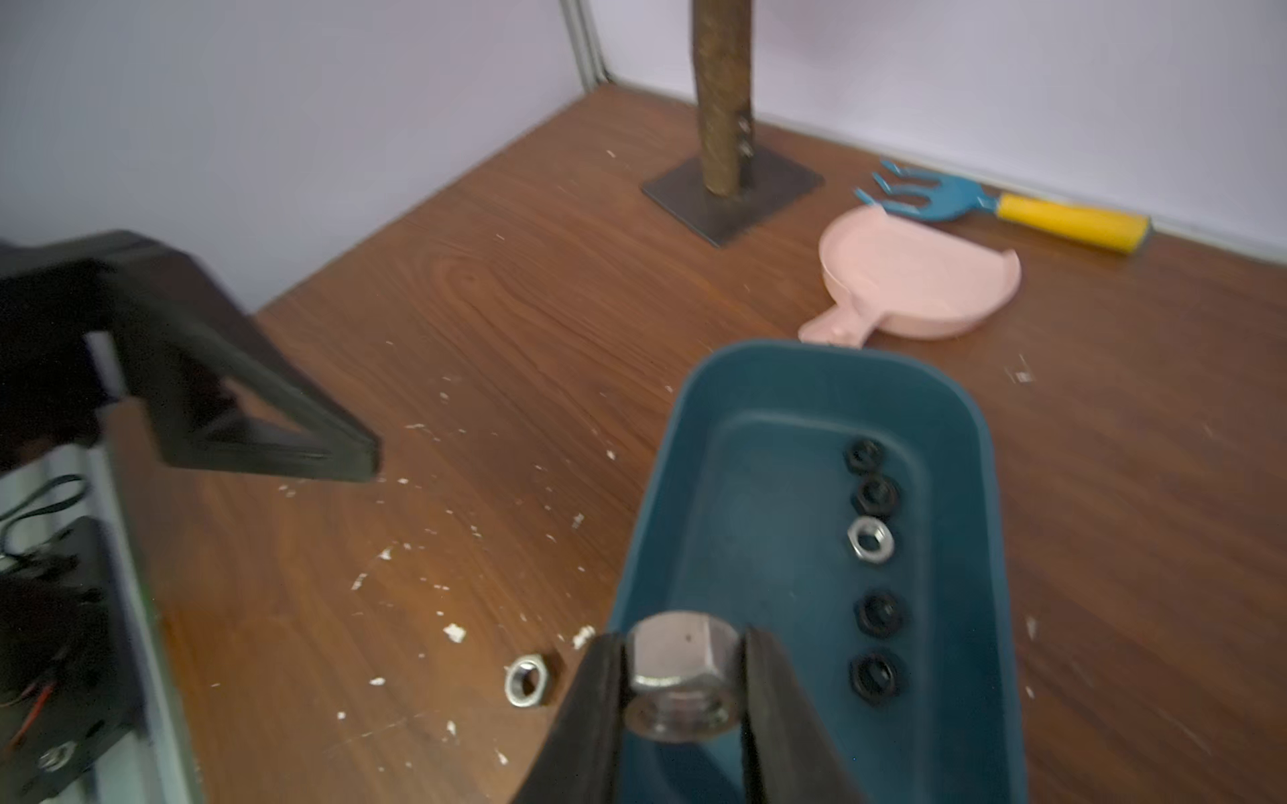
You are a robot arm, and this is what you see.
Question: If a tool must reach the pink dustpan from the side not facing the silver nut seen at 681,646, is that right or left, from the camera's view?
Answer: right

Question: Does the pink dustpan sit sideways between the silver nut seen at 681,646 and the image's left edge?
Answer: no

Question: With fake shallow focus locked on the nearest part of the scene, which of the black hexagonal nut seen at 878,679 or the pink dustpan would look softer?
Answer: the pink dustpan

Question: If this were one lens of a stereo pair, which would show the smaller disparity between left and right images: the silver nut seen at 681,646 or the pink dustpan?
Answer: the pink dustpan

Question: Suppose the photo fades out column by column, beginning on the left. Is the black hexagonal nut seen at 878,679 gone before the middle of the picture?
Answer: no

